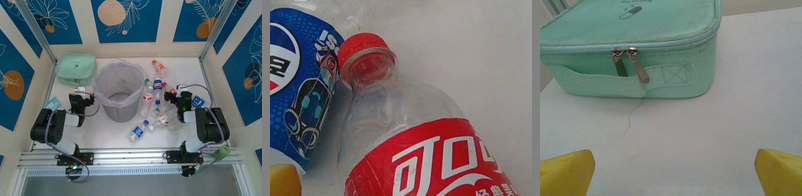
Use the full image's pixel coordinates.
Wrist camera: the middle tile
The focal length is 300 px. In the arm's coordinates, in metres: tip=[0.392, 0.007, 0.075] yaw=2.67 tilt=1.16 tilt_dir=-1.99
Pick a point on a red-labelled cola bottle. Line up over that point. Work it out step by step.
Red-labelled cola bottle: at (430, 188)
Spot straight below the gripper: (448, 181)
Offset right in the picture ≈ -0.005 m
Offset up in the picture ≈ -0.004 m
Picture right, in the arm's axes = (cos(yaw), sin(yaw)) = (cos(2.67), sin(2.67)) = (-0.891, 0.454)
Picture up, in the arm's axes = (-sin(yaw), cos(yaw)) = (-0.454, -0.891)
Move = offset right × picture right + offset up × picture up = -0.005 × (-0.891, 0.454) + (-0.004) × (-0.454, -0.891) = (0.006, 0.001) m
Goal = tip + move = (0.392, 0.007) + (0.006, 0.001) = (0.398, 0.008) m
Distance to move = √(0.006² + 0.001²) = 0.006 m
Lined up before the move (within 0.02 m)? 0.006 < 0.02, so yes
